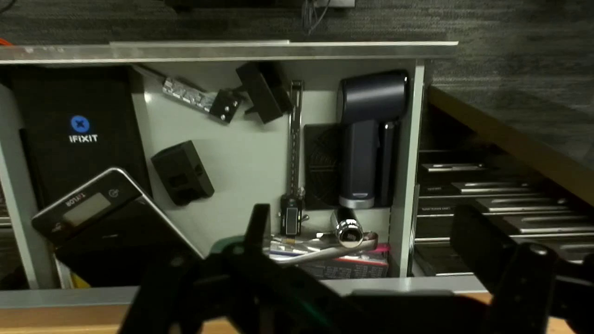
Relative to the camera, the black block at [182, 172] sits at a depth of 43.2 centimetres.
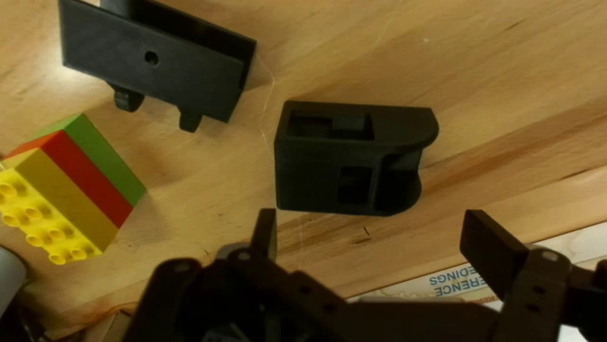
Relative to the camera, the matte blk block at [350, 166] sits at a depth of 16.3 centimetres.
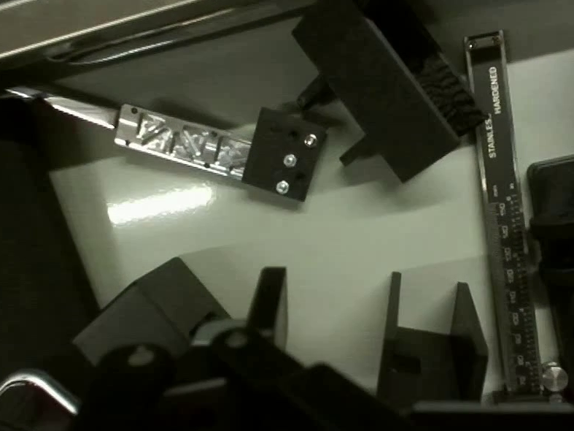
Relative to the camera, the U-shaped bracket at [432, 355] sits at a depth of 23.3 centimetres.
